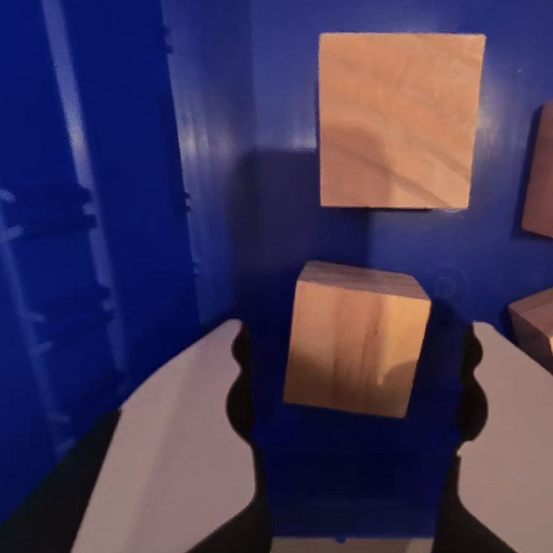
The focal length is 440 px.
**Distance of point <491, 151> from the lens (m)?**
0.15

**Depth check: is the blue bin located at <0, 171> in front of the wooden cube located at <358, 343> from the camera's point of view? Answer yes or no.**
Yes

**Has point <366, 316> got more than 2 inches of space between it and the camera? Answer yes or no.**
Yes

